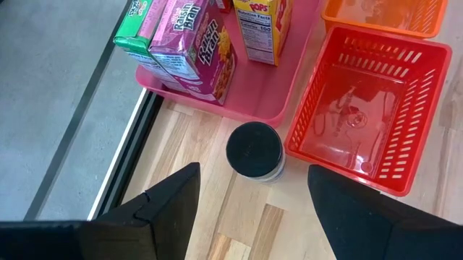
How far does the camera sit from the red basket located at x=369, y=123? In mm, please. 270 mm
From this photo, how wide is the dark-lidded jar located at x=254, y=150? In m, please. 0.046 m
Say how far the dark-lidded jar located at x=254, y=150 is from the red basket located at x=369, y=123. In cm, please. 16.8 cm
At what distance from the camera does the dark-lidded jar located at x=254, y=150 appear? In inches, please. 7.2 in
